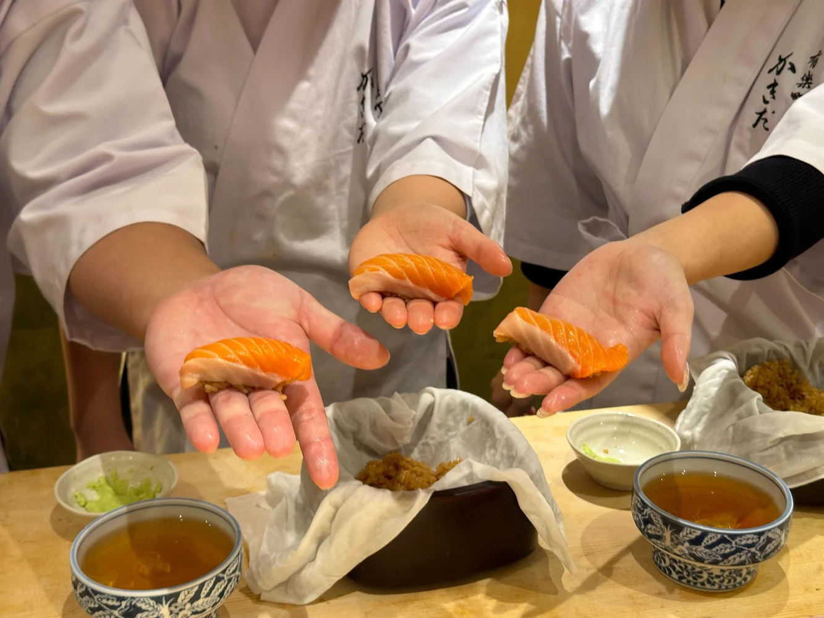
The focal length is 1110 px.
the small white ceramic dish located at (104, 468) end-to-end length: 9 cm
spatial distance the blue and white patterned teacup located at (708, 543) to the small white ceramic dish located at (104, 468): 43 cm
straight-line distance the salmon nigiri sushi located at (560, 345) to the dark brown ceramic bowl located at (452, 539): 14 cm
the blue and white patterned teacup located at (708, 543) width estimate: 10 cm
